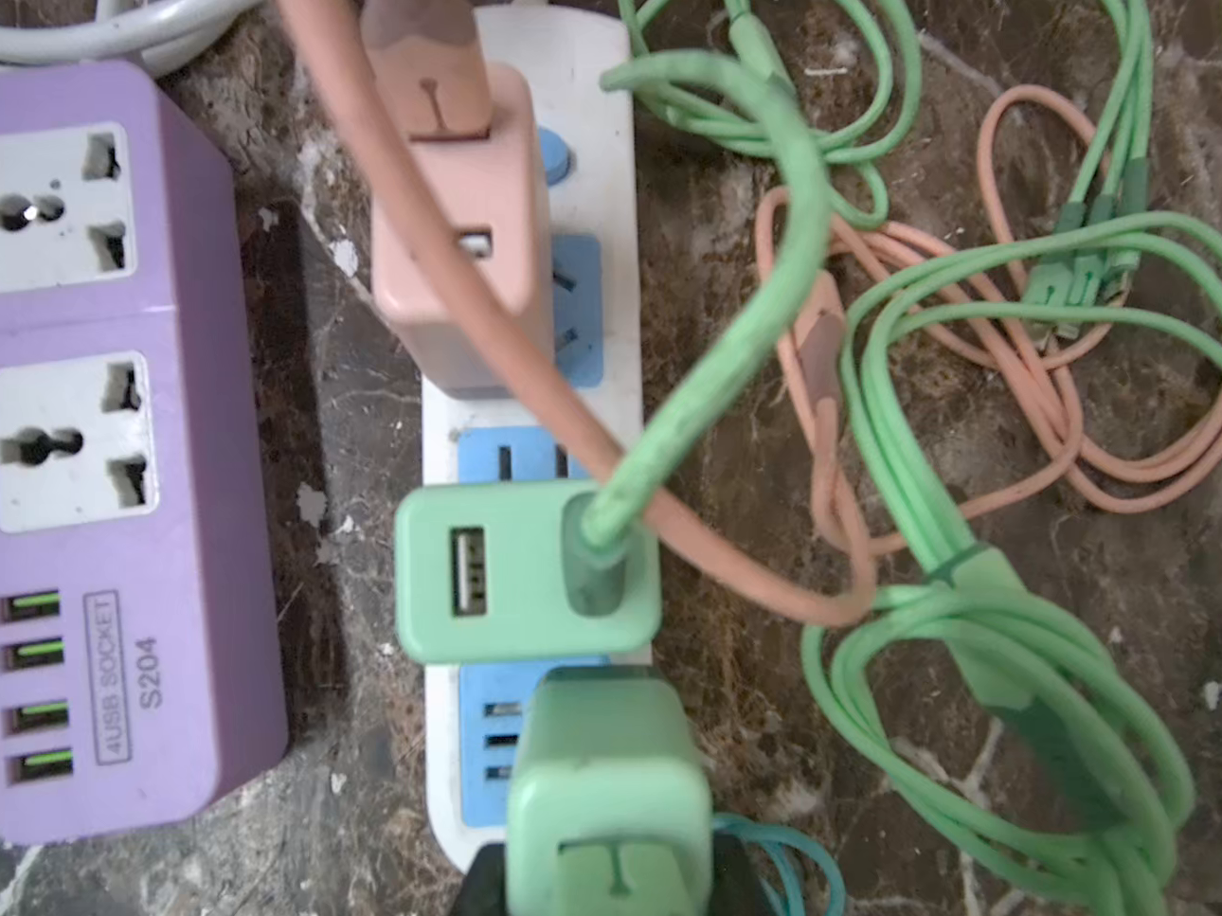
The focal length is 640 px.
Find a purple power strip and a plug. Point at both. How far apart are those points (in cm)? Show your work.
Purple power strip: pixel (128, 663), depth ≈ 13.5 cm
Plug: pixel (507, 592), depth ≈ 9.6 cm
Offset across the image ≈ 8.9 cm
Depth offset = 13.5 - 9.6 = 3.9 cm
Straight-line distance = √(offset across the image² + depth offset²) = √(8.9² + 3.9²) = 9.7 cm
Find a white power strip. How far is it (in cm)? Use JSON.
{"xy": [564, 44], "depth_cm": 15.0}
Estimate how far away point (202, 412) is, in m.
0.145
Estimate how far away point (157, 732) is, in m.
0.134
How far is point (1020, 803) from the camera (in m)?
0.172
